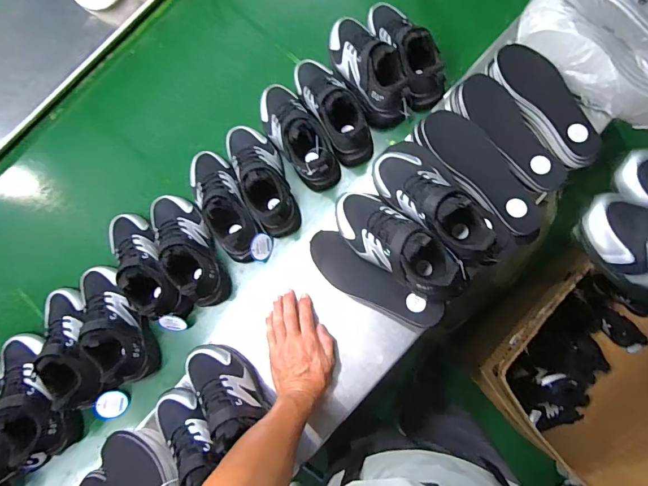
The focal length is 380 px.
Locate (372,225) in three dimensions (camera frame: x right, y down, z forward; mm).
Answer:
(69, -25, 535)

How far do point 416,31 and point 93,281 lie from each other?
66.5 centimetres

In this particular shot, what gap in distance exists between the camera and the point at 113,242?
2.240ft

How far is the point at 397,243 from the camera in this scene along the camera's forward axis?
49.6 cm

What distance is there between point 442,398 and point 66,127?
3.865 feet

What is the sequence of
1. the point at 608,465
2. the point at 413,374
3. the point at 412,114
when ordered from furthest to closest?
the point at 413,374
the point at 608,465
the point at 412,114

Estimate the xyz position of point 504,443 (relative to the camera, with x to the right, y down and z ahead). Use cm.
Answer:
(54.3, 60.2, 113.3)

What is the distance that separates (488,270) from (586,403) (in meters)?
0.466

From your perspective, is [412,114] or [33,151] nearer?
[412,114]

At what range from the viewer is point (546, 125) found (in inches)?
23.07

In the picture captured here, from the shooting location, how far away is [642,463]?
0.834 metres

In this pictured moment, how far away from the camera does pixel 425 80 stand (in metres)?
0.619

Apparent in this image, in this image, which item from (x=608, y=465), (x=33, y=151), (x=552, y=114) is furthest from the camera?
(x=608, y=465)

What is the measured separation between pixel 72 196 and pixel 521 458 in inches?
52.79

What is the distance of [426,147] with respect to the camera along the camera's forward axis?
1.962 feet

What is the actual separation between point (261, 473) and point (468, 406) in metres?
0.962

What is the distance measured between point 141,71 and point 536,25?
720 millimetres

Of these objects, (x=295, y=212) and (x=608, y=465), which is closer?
(x=295, y=212)

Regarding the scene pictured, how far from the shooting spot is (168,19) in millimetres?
787

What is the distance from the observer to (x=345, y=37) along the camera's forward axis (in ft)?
2.199

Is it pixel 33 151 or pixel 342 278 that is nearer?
pixel 342 278

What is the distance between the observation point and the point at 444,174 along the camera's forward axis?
58.1 centimetres

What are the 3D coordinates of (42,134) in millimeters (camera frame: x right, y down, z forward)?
(-543, -211, 769)
